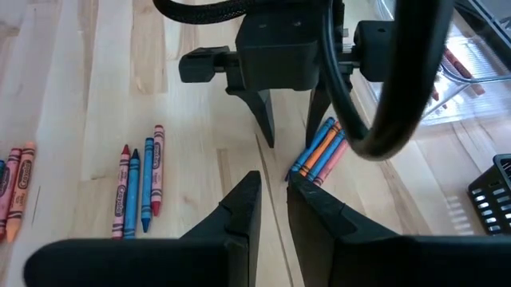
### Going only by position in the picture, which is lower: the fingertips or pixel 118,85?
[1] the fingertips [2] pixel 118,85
1

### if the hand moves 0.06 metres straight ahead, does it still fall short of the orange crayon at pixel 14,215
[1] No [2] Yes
2

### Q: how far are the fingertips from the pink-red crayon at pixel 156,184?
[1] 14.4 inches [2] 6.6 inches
2

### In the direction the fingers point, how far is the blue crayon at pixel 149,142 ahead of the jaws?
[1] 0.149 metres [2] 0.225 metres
1

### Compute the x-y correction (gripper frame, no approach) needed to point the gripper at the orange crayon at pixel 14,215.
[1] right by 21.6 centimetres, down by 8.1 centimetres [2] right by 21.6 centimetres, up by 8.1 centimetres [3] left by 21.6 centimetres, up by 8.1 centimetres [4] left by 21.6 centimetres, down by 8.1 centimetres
4

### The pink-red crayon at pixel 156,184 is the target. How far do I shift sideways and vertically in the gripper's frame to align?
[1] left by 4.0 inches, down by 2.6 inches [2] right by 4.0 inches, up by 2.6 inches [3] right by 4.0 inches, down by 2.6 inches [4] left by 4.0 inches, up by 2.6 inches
1

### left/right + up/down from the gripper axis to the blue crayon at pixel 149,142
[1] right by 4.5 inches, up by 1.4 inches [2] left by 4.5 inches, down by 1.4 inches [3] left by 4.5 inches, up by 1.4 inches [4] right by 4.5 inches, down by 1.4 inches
2

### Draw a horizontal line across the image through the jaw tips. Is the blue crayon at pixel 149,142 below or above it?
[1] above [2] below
1

